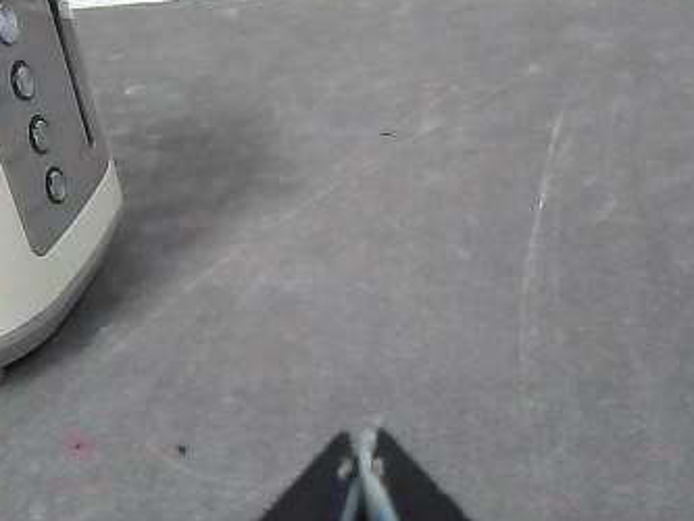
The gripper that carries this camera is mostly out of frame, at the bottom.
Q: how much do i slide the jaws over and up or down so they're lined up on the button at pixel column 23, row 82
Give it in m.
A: left 0.121 m and up 0.014 m
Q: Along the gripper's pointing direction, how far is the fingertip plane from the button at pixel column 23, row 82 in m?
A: 0.234 m
